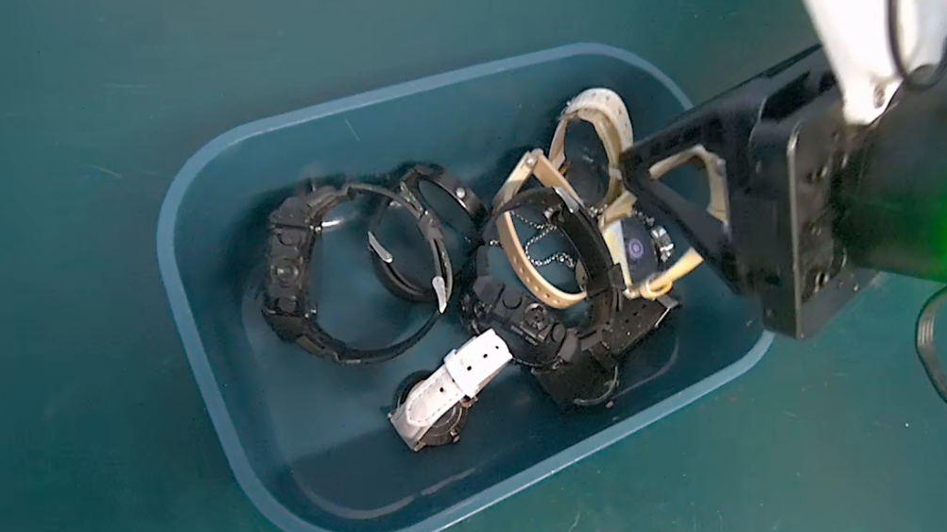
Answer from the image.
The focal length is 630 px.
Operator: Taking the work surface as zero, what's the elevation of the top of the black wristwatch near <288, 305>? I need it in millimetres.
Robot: 50 mm
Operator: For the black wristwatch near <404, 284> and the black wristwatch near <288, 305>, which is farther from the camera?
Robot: the black wristwatch near <404, 284>
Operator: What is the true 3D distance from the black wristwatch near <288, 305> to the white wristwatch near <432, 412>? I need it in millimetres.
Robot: 69 mm
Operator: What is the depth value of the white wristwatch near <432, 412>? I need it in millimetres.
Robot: 245 mm
